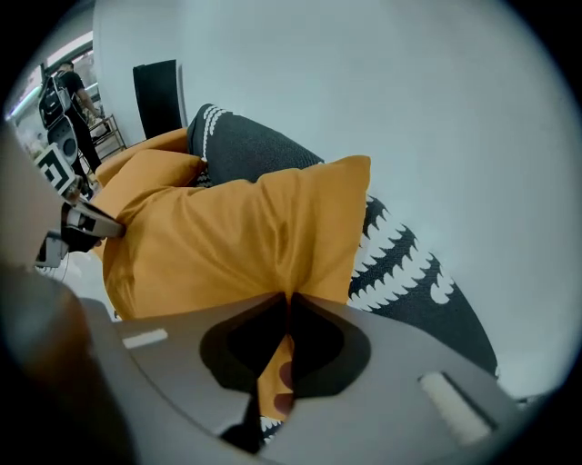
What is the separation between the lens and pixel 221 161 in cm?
39.5

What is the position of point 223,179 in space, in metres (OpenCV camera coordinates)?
(-0.234, -0.169, 0.418)

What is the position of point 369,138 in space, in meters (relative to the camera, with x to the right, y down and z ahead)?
(0.114, -0.136, 0.167)

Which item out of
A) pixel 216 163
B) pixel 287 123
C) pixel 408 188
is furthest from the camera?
pixel 216 163

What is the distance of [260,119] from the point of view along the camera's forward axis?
30.8 cm

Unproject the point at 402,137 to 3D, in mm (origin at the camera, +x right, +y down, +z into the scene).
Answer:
(145, -123, 134)

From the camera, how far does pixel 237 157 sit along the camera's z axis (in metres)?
0.333

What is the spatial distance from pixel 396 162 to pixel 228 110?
22.15 inches

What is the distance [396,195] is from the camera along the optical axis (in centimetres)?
17.6

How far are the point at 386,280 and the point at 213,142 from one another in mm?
616

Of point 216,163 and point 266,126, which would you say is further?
point 216,163

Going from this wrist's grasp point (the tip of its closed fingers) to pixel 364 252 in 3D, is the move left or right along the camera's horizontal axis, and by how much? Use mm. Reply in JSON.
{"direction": "right", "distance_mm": 106}

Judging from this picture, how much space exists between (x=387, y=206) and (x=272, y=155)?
239mm

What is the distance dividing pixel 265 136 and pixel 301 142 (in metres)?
0.092

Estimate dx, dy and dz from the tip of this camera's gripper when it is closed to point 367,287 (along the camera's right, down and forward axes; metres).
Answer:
(0.115, 0.031, 0.070)

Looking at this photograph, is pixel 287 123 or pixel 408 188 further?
pixel 287 123

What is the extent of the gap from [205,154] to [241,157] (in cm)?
29.9

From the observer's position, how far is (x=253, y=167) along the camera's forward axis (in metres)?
0.303

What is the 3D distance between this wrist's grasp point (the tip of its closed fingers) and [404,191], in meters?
0.209

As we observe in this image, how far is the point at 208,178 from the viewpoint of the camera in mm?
530

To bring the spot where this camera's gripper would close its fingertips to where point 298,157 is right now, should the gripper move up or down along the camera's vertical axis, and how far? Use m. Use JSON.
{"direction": "up", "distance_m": 0.191}

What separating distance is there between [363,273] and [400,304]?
0.244 feet

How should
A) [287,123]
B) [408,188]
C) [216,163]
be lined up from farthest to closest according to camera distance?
[216,163] > [287,123] > [408,188]

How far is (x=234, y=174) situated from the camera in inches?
14.23

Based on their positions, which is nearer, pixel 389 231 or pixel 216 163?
pixel 389 231

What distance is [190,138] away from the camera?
1.727 feet

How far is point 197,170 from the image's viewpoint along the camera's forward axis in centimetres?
46.6
